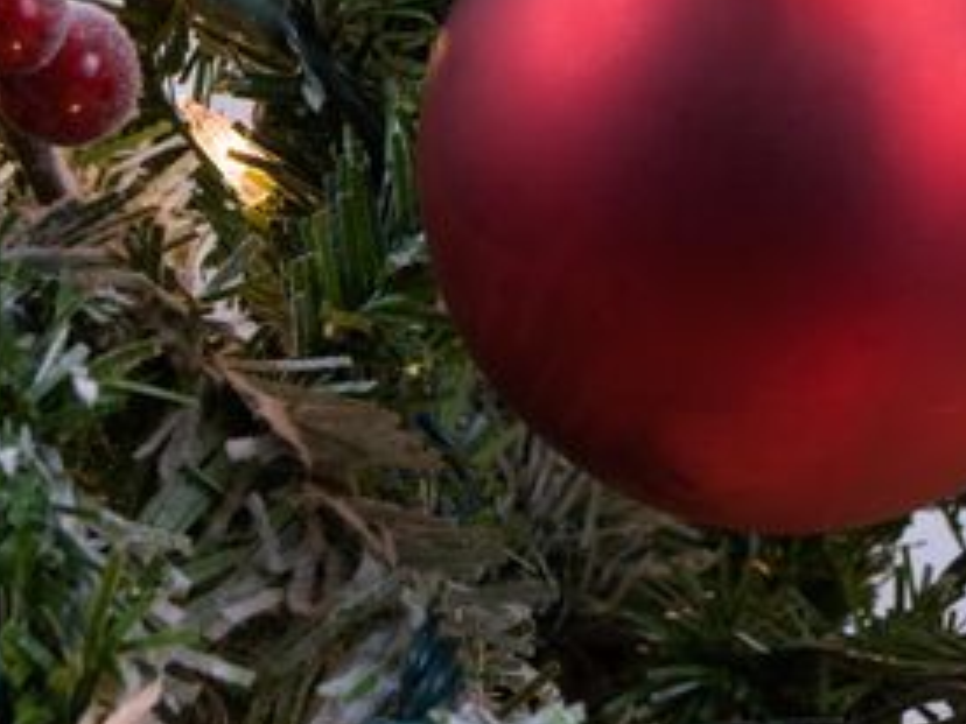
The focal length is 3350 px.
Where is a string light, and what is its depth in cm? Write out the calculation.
Position in the image: (229, 152)
Endpoints: (187, 103), (267, 201)
Span in the image = √((267 - 187)² + (201 - 103)²) = 127 px
Physical span ≈ 1.6 cm
Depth = focal length · physical span / span in the image = 3350 · 1.6 / 127 = 42.2 cm
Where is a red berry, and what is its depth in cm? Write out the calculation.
Position in the image: (75, 82)
Endpoints: (15, 127), (131, 40)
Span in the image = √((131 - 15)² + (127 - 40)²) = 145 px
Physical span ≈ 1.5 cm
Depth = focal length · physical span / span in the image = 3350 · 1.5 / 145 = 34.7 cm
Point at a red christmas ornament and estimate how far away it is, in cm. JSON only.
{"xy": [785, 159], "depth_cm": 31.0}
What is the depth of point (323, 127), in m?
0.416
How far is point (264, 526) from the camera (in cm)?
35.8
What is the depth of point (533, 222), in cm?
32.0
